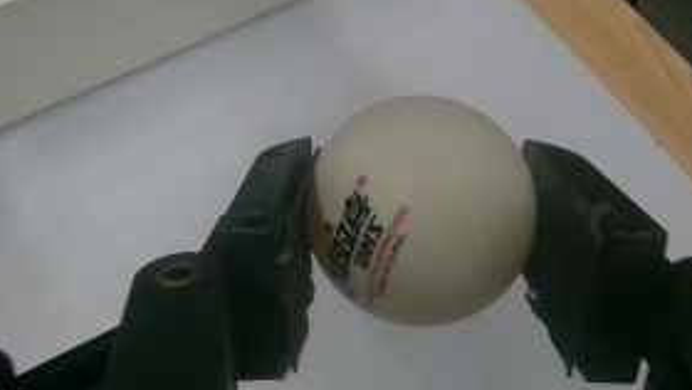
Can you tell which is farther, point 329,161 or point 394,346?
point 394,346

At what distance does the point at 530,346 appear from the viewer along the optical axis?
30.0 cm

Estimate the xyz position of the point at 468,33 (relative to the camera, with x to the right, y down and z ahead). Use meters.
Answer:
(0.086, -0.114, 0.367)

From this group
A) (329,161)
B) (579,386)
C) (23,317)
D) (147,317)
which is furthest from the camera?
(579,386)

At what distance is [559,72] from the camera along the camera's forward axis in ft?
1.200

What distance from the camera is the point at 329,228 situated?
0.087 m

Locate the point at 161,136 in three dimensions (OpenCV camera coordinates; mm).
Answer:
(-107, -34, 314)

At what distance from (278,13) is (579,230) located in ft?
1.027

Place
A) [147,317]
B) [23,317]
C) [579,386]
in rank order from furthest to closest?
[579,386] → [23,317] → [147,317]

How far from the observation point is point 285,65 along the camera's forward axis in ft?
1.114

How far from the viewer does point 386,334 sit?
0.293 m

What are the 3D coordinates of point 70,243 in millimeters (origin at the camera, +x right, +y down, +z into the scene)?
(-145, 25, 289)

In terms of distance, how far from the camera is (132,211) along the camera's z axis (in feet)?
0.977

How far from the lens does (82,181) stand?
0.984 feet

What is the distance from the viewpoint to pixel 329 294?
0.296m

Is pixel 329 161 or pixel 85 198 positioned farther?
pixel 85 198

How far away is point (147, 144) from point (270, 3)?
117 millimetres

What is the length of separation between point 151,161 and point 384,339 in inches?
6.42

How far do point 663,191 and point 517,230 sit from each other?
31.5cm

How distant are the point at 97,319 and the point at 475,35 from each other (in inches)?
11.47

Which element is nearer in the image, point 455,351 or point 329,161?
point 329,161

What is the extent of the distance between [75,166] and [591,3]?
1.288 ft

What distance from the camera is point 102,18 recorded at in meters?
0.265
